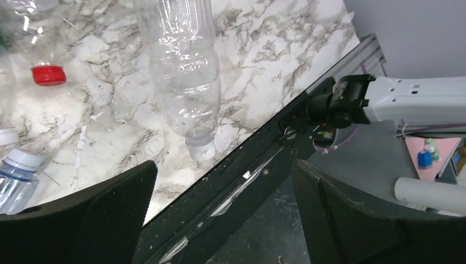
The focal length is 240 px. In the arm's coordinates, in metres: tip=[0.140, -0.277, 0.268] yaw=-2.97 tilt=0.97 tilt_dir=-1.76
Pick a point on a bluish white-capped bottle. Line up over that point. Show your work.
Bluish white-capped bottle: at (23, 161)
Spot straight below the gripper: (153, 148)
Offset right in the picture ≈ -0.151 m
Offset up in the picture ≈ -0.009 m
Picture right, in the arm's axes = (cos(yaw), sin(yaw)) = (cos(-2.97), sin(-2.97)) = (-0.985, -0.171)
Picture up, in the arm's axes = (-sin(yaw), cos(yaw)) = (0.171, -0.985)
Move = offset right × picture right + offset up × picture up = -0.151 × (-0.985, -0.171) + (-0.009) × (0.171, -0.985) = (0.147, 0.035) m
New position = tip + move = (0.140, -0.277) + (0.147, 0.035) = (0.287, -0.242) m
Length of the move = √(0.147² + 0.035²) = 0.151 m
Lined up before the move (within 0.02 m)? 0.151 ≥ 0.02, so no
